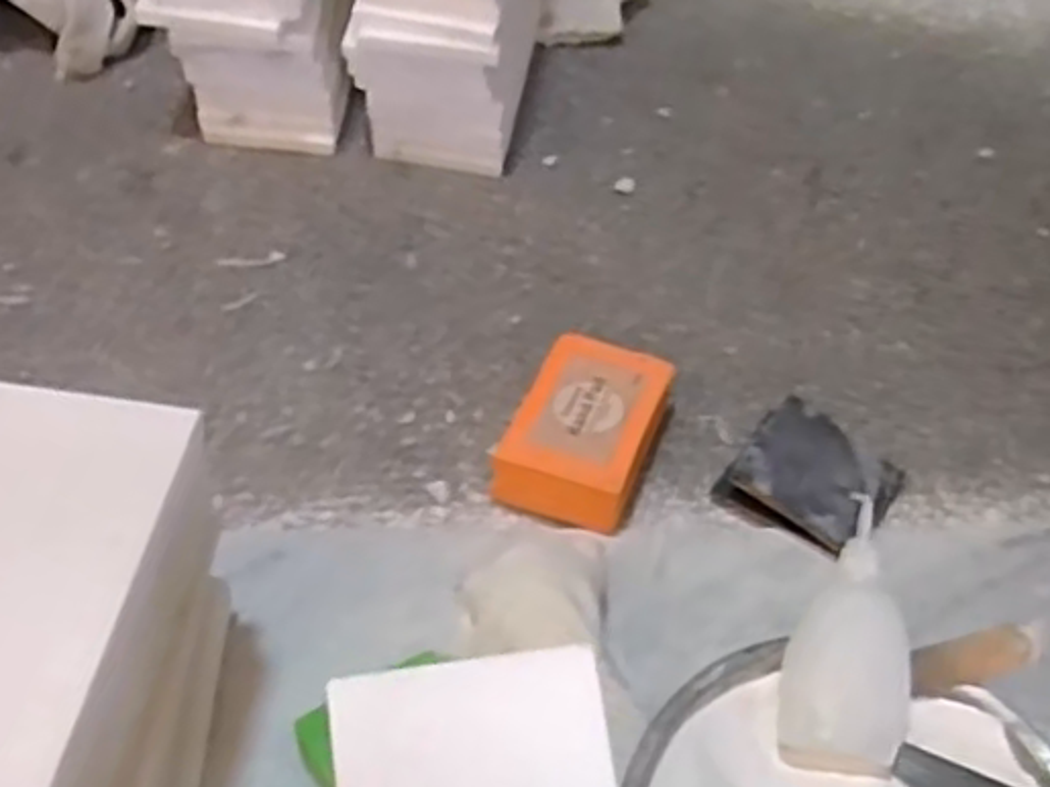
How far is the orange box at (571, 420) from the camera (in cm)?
54.5
